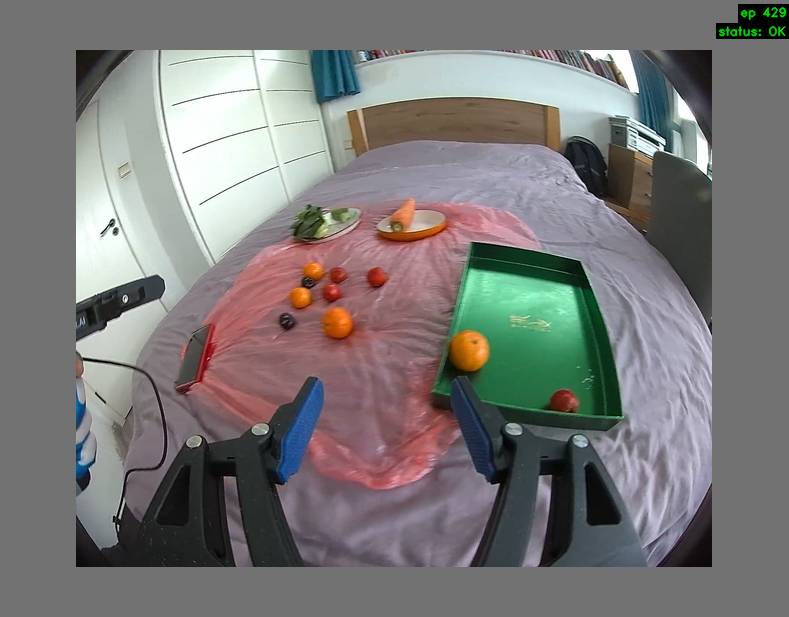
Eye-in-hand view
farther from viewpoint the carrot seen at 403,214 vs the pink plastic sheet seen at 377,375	The carrot
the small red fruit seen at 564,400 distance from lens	19 cm
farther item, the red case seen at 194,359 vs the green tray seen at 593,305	The red case
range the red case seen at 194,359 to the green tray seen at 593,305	69 cm
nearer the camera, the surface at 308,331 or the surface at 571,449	The surface at 571,449
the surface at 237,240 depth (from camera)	108 cm
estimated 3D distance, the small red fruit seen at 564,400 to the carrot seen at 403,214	50 cm
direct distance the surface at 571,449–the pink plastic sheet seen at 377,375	23 cm
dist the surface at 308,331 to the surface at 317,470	21 cm
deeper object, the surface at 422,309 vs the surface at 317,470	The surface at 422,309
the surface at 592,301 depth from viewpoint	27 cm
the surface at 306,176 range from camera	151 cm
